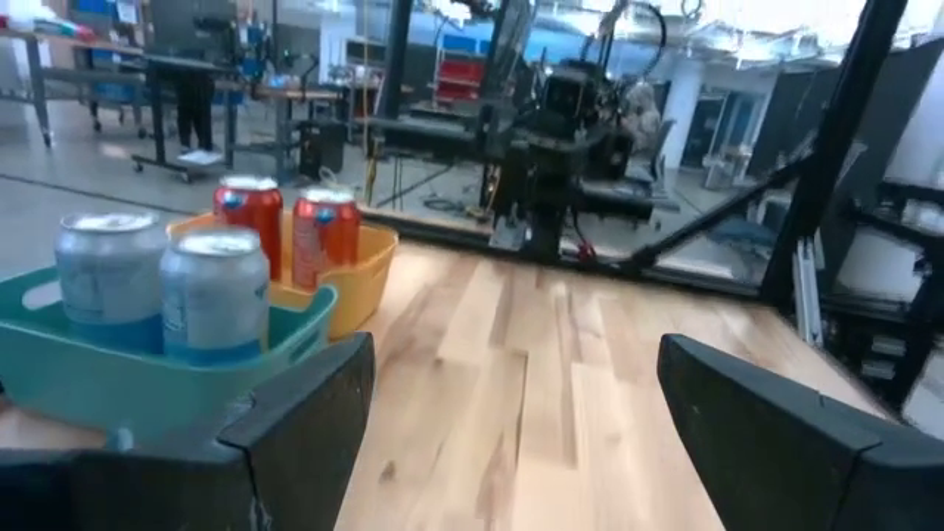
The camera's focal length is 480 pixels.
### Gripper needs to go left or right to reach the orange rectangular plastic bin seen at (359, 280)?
Left.

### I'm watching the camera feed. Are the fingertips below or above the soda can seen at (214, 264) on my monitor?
Below.

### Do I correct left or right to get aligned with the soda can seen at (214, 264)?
Left.

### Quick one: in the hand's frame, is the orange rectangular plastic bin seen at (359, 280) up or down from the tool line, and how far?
Down 4.1in.

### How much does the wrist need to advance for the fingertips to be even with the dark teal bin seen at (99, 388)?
Around 5.4in.

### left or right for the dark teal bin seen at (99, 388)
Left.

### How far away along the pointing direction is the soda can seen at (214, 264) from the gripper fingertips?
Around 7.0in.

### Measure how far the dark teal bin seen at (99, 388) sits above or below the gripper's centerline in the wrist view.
Down 4.0in.

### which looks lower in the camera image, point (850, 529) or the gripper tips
Point (850, 529).

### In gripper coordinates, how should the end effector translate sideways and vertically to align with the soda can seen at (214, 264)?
Left 6.7in; down 1.6in.

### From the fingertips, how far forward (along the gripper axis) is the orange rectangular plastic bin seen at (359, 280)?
Around 12.4in.

